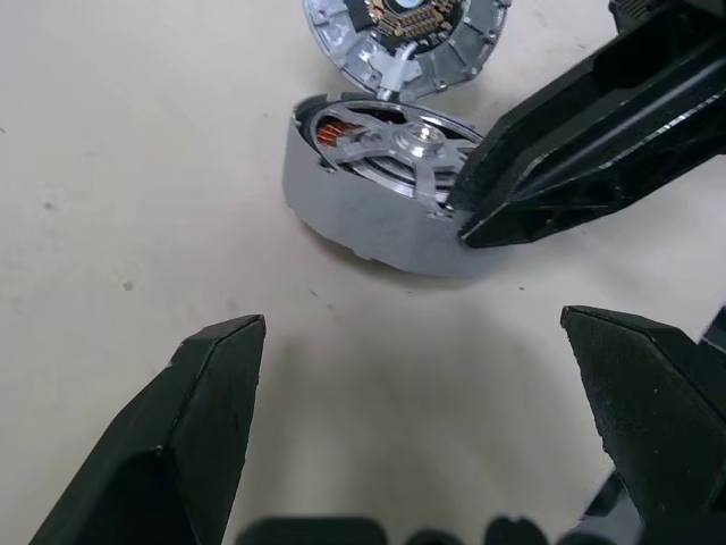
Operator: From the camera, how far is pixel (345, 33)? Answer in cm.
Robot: 16.1
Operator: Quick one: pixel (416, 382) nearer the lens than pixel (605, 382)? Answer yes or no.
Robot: no
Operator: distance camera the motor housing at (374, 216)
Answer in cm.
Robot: 13.0
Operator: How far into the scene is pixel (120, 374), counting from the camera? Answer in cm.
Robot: 12.8
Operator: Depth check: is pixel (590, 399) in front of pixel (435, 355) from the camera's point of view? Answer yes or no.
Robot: yes
